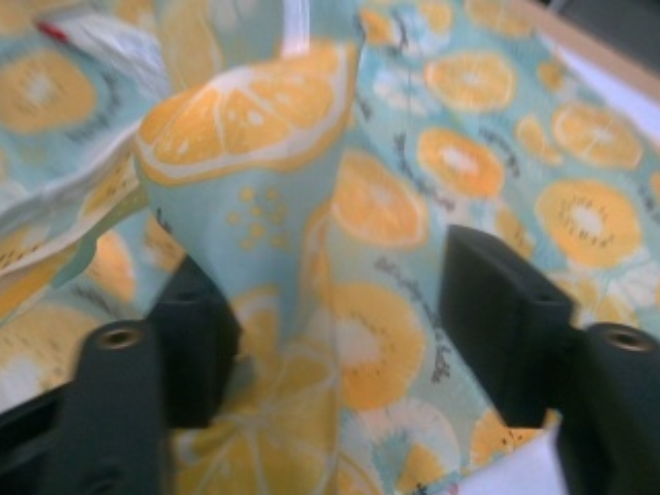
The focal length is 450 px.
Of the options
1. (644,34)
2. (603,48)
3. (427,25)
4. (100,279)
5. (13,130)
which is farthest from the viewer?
(644,34)

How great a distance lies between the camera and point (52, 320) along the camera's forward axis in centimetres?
14.2

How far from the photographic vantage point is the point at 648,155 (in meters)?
0.270

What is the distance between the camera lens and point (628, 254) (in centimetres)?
22.3

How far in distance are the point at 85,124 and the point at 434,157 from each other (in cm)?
16.2

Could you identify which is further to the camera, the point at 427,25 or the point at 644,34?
the point at 644,34

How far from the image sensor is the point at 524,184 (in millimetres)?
231

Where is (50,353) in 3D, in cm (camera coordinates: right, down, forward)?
(-8.8, 3.4, 13.6)

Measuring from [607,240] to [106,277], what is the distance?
0.226 meters

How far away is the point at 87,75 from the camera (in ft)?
0.670

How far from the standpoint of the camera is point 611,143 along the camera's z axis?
26.9cm

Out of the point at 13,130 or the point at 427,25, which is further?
the point at 427,25

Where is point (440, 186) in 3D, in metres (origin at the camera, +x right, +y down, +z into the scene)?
(0.052, -0.029, 0.215)

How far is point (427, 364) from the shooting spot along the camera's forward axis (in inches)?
6.47

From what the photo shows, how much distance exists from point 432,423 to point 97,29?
23.5cm

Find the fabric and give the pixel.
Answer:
(254, 176)

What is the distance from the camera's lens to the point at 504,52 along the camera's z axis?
0.290m
